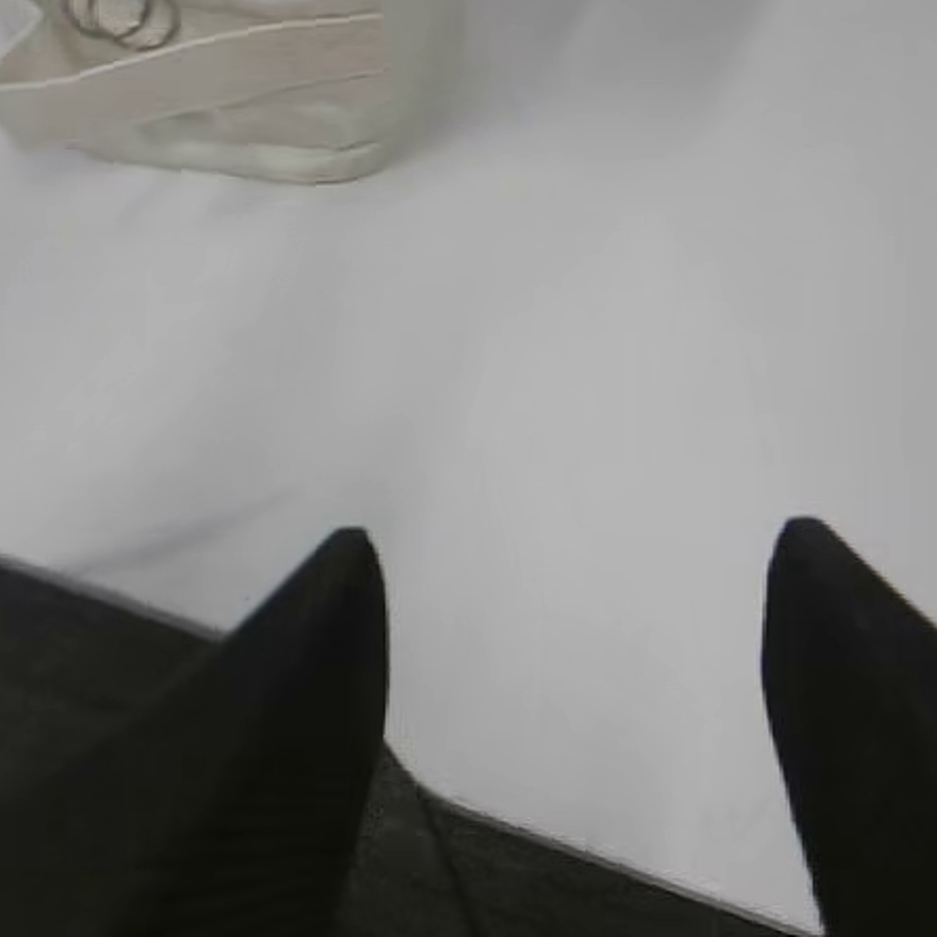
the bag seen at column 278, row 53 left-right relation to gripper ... left
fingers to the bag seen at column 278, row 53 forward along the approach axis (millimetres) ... 308
